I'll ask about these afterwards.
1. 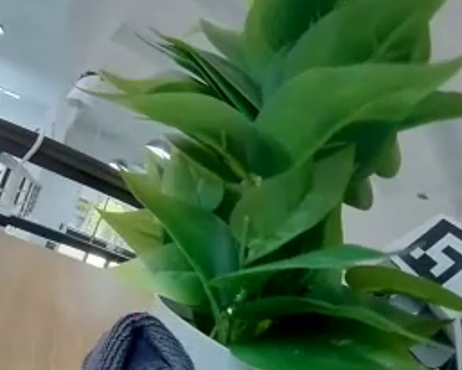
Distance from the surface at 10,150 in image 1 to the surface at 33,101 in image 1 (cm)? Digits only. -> 435.8
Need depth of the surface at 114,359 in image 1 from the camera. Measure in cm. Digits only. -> 7.1
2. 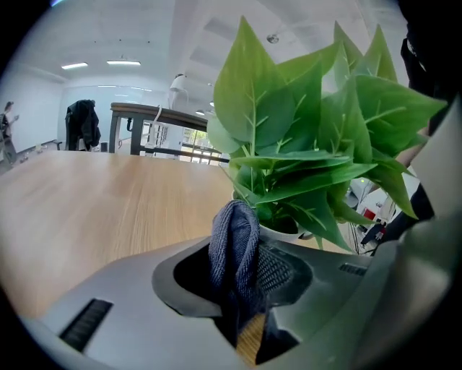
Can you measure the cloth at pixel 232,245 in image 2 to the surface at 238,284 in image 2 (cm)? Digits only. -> 3.4
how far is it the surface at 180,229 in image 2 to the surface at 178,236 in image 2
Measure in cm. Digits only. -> 1.7
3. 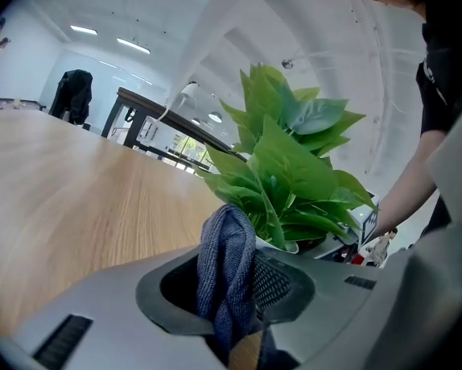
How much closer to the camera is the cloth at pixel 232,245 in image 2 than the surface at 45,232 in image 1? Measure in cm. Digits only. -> 52.1
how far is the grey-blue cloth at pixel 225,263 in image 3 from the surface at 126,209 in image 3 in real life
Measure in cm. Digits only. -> 18.7
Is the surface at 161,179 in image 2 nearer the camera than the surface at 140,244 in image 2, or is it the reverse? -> surface at 140,244 in image 2
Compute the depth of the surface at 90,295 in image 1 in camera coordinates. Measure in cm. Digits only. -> 34.4
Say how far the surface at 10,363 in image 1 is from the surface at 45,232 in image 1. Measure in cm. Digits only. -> 60.4
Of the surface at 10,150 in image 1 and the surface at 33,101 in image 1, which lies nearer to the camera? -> surface at 10,150 in image 1
